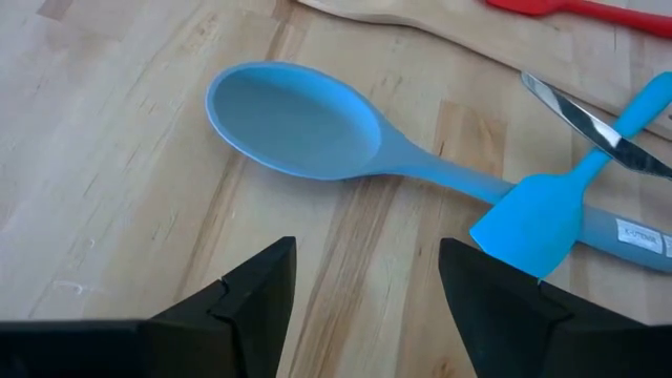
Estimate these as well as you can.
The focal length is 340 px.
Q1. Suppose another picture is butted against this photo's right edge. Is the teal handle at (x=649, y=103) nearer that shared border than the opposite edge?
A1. yes

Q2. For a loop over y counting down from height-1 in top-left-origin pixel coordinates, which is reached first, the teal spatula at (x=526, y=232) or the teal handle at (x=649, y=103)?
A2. the teal spatula

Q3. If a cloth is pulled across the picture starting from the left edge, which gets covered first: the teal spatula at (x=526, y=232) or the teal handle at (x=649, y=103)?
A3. the teal spatula

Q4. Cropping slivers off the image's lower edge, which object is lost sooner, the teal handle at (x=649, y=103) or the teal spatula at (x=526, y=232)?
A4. the teal spatula

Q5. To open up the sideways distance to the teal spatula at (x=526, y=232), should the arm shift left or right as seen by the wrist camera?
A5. left

